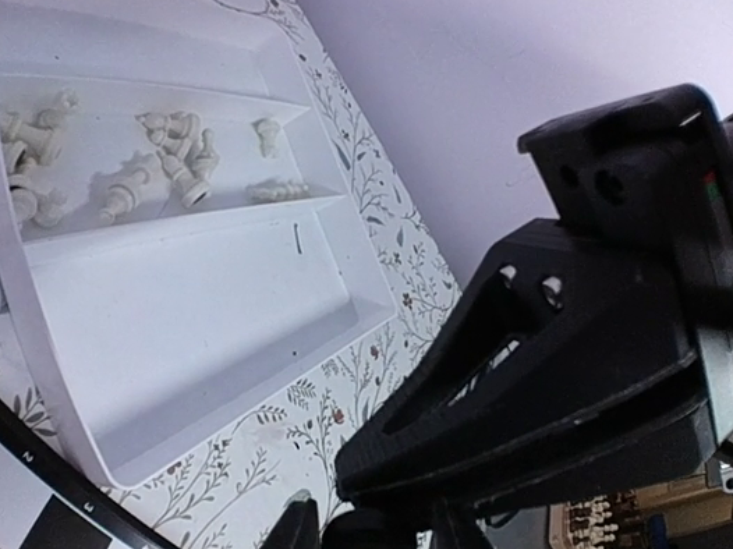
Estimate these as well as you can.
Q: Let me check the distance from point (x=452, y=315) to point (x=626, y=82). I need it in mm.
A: 512
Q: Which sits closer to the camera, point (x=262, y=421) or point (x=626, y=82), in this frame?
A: point (x=262, y=421)
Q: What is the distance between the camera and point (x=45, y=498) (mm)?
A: 137
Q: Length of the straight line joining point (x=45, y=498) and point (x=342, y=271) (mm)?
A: 283
